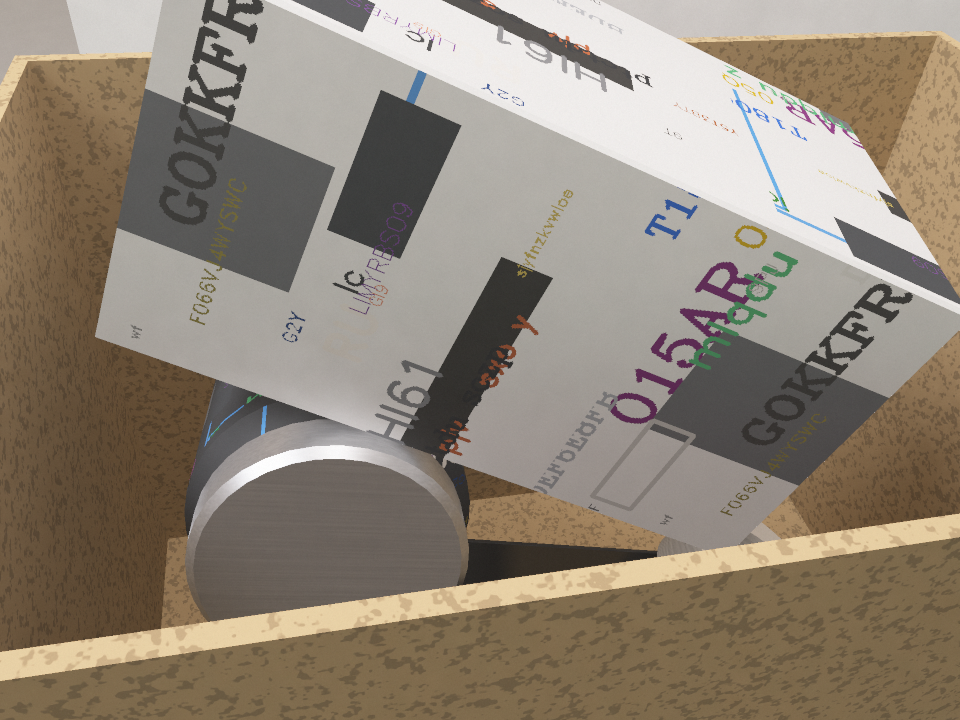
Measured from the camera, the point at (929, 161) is 0.310 m away.
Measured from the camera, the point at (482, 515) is 0.407 m away.
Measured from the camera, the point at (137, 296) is 0.169 m away.
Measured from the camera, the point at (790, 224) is 0.156 m away.
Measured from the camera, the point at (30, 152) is 0.241 m away.
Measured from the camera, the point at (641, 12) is 0.593 m away.
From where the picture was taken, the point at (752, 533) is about 0.306 m away.
